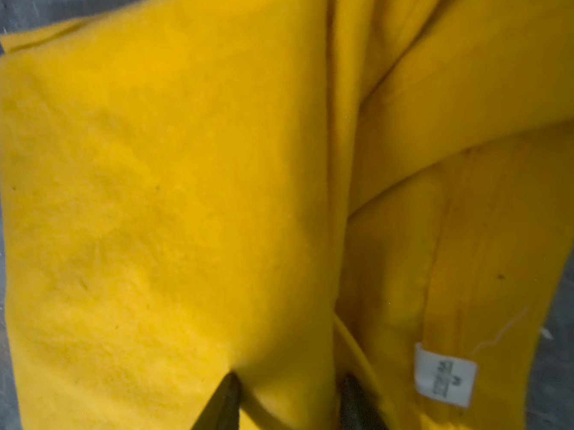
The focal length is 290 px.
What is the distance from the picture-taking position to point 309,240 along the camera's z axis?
8.0 cm

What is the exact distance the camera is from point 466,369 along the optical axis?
80 millimetres

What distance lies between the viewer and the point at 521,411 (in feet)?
0.255

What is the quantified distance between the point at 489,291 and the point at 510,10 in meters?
0.063

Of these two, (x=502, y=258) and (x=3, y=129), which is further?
(x=3, y=129)

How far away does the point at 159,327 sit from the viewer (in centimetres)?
10.6

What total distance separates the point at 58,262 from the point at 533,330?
0.174m

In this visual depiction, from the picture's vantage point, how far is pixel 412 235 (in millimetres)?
82

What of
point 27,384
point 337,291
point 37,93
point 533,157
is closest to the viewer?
point 533,157

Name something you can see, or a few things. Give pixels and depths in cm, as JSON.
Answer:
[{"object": "white neck tag", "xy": [446, 375], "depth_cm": 8.3}]

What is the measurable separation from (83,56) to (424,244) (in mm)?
129

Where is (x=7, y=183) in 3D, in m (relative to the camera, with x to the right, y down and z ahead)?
(-0.131, -0.014, 0.141)

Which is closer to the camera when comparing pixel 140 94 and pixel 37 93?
pixel 140 94

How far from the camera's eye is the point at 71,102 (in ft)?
0.373

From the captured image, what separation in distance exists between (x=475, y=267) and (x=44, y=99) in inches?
6.61

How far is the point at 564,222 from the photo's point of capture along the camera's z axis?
6.8 cm

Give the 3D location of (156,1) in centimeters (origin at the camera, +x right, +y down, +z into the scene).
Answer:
(-3.9, -5.9, 8.9)

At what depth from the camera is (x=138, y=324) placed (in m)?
0.111
